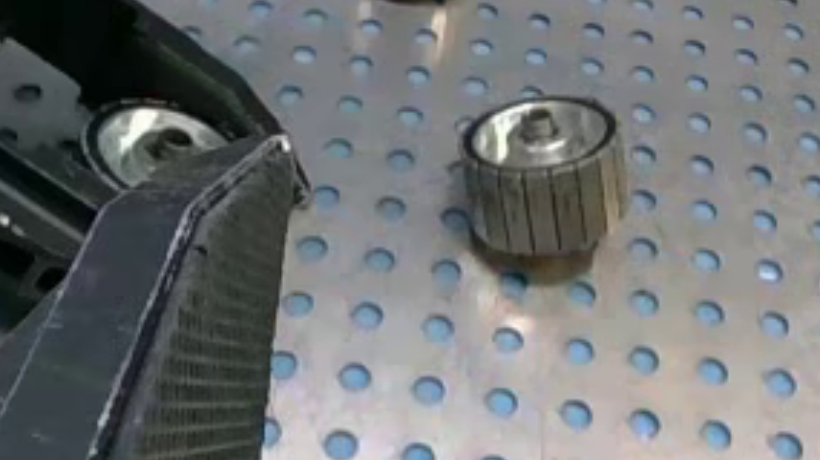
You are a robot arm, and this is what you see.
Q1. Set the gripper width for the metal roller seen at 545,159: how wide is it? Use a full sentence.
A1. The metal roller seen at 545,159 has a width of 1.4 inches.

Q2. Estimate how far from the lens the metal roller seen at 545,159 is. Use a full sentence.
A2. The camera is separated from the metal roller seen at 545,159 by 9.9 inches.

